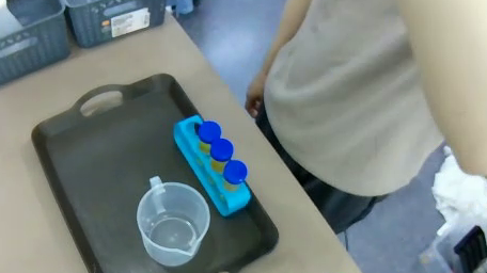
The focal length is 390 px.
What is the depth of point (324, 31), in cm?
54.1
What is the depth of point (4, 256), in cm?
56.3
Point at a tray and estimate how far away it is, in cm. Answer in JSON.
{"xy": [100, 154], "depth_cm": 65.6}
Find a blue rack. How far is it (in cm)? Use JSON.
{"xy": [229, 202], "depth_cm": 58.6}
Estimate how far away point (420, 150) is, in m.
0.56
